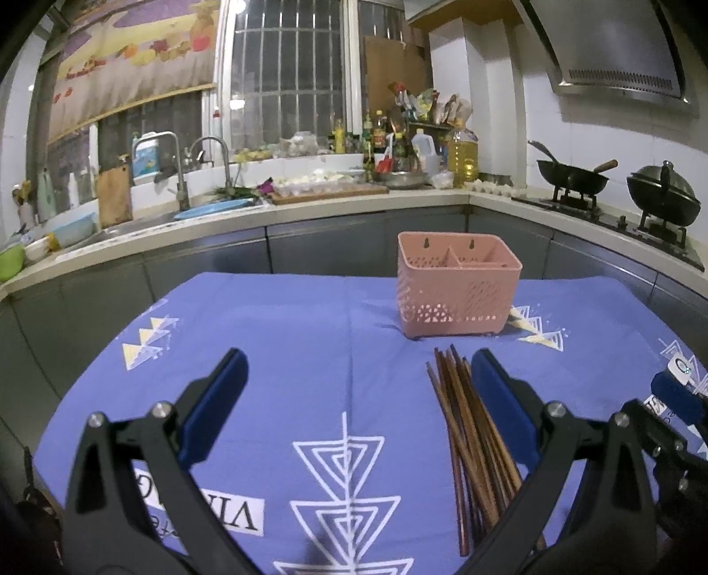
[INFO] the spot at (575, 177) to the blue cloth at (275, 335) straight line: 99.2 centimetres
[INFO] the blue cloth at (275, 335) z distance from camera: 36.4 centimetres
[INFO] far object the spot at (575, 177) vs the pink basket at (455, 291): The spot at (575, 177)
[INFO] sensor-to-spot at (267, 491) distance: 16.9 centimetres
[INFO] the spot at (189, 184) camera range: 98.5 centimetres
